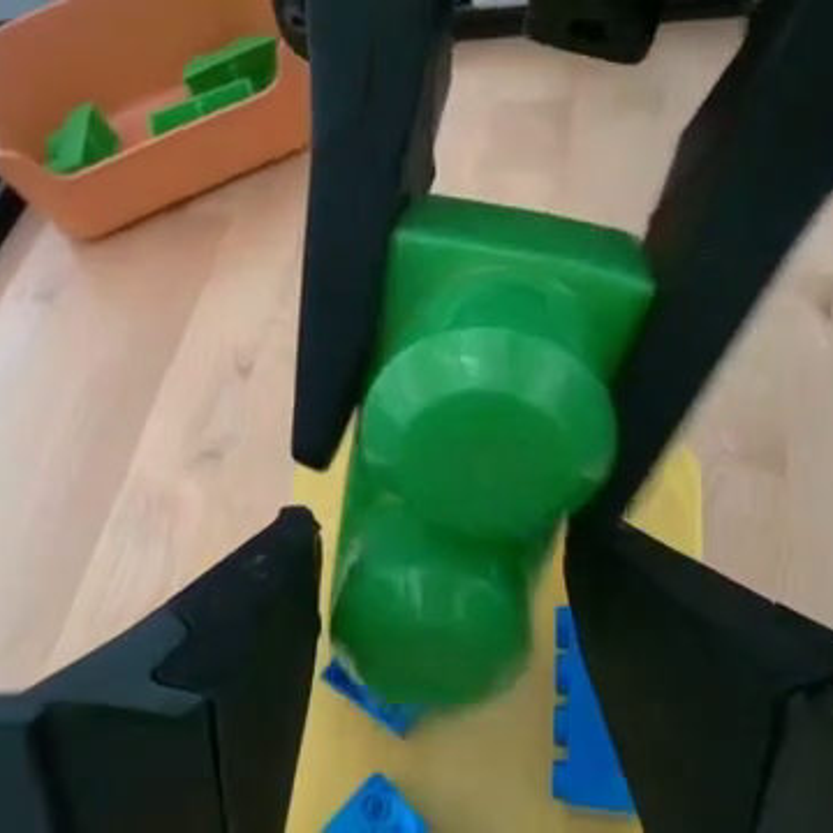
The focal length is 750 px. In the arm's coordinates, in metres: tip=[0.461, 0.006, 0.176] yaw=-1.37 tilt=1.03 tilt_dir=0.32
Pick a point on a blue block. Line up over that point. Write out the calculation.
Blue block: at (591, 787)
Spot straight below the gripper: (442, 553)
Gap right in the picture ≈ 0.024 m
Gap up in the picture ≈ -0.004 m
Picture right, in the arm's axes = (cos(yaw), sin(yaw)) = (cos(-1.37), sin(-1.37)) = (0.199, -0.980)
Picture up, in the arm's axes = (-sin(yaw), cos(yaw)) = (0.980, 0.199)
Move = gap right × picture right + gap up × picture up = 0.024 × (0.199, -0.980) + (-0.004) × (0.980, 0.199) = (0.001, -0.024) m
New position = tip + move = (0.461, 0.006) + (0.001, -0.024) = (0.462, -0.018) m
Distance to move = √(0.001² + (-0.024)²) = 0.024 m
Lined up already (within 0.02 m)? 0.024 ≥ 0.02, so no
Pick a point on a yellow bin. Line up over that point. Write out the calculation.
Yellow bin: at (468, 771)
Spot straight below the gripper: (442, 553)
Gap right in the picture ≈ -0.013 m (as if seen from straight overhead; perspective puts the point's pixel right of the landing spot)
Gap up in the picture ≈ 0.010 m (as if seen from straight overhead; perspective puts the point's pixel below the landing spot)
Picture right, in the arm's axes = (cos(yaw), sin(yaw)) = (cos(-1.37), sin(-1.37)) = (0.199, -0.980)
Picture up, in the arm's axes = (-sin(yaw), cos(yaw)) = (0.980, 0.199)
Move = gap right × picture right + gap up × picture up = -0.013 × (0.199, -0.980) + 0.010 × (0.980, 0.199) = (0.007, 0.015) m
New position = tip + move = (0.461, 0.006) + (0.007, 0.015) = (0.468, 0.021) m
Distance to move = √(0.007² + 0.015²) = 0.017 m
Lined up already (within 0.02 m)? 0.017 < 0.02, so yes
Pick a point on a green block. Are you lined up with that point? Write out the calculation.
Green block: at (82, 142)
Spot straight below the gripper: (442, 553)
Gap right in the picture ≈ -0.214 m
Gap up in the picture ≈ 0.360 m
Picture right, in the arm's axes = (cos(yaw), sin(yaw)) = (cos(-1.37), sin(-1.37)) = (0.199, -0.980)
Picture up, in the arm's axes = (-sin(yaw), cos(yaw)) = (0.980, 0.199)
Move = gap right × picture right + gap up × picture up = -0.214 × (0.199, -0.980) + 0.360 × (0.980, 0.199) = (0.310, 0.281) m
New position = tip + move = (0.461, 0.006) + (0.310, 0.281) = (0.771, 0.287) m
Distance to move = √(0.310² + 0.281²) = 0.418 m
Lined up (within 0.02 m)? 0.418 ≥ 0.02, so no
